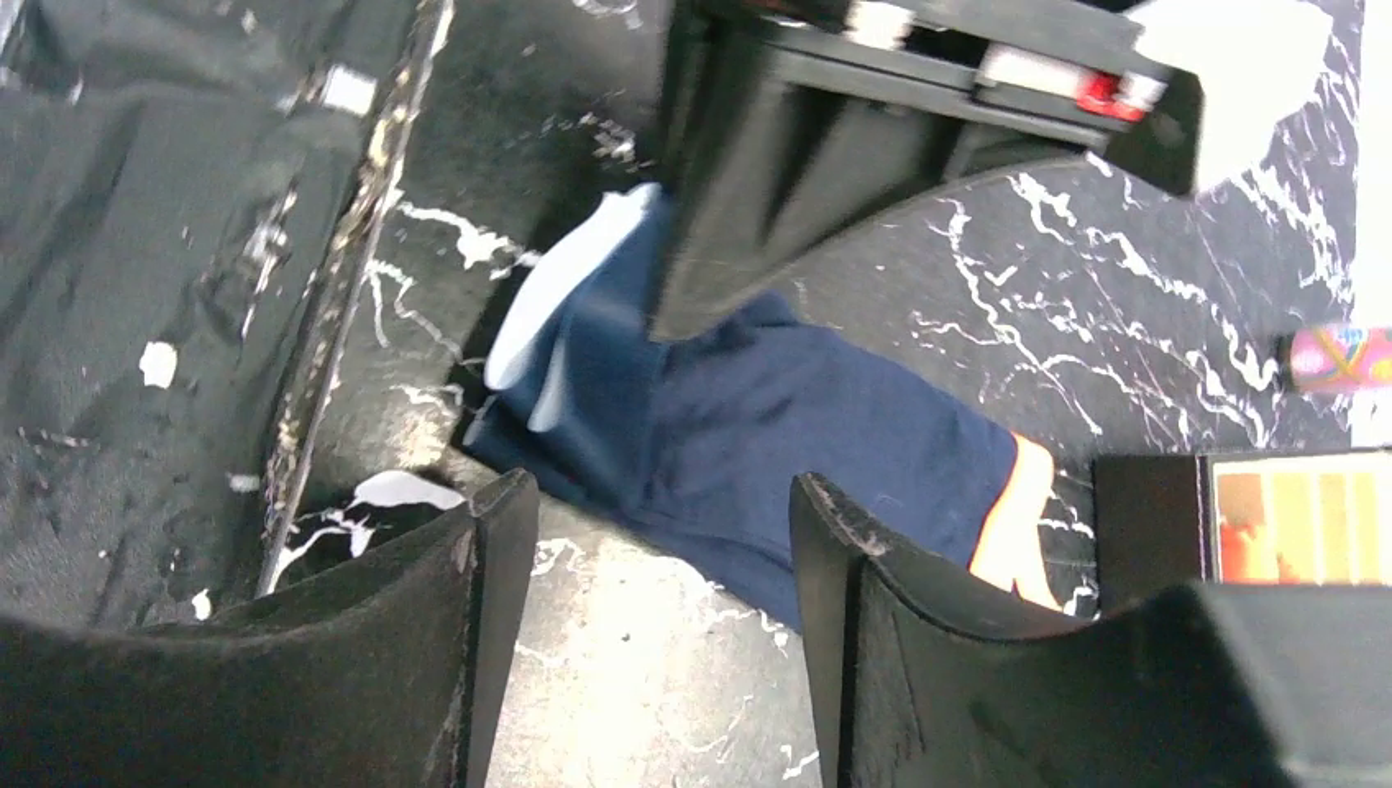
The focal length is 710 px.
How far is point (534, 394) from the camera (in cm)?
17.8
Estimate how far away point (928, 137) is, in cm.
17.0
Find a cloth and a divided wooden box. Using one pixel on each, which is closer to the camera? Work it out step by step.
Cloth: at (683, 434), depth ≈ 20.2 cm
Divided wooden box: at (1225, 517), depth ≈ 30.9 cm
Compare the depths: 20.2 < 30.9
Closer: cloth
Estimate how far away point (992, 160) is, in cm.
17.4
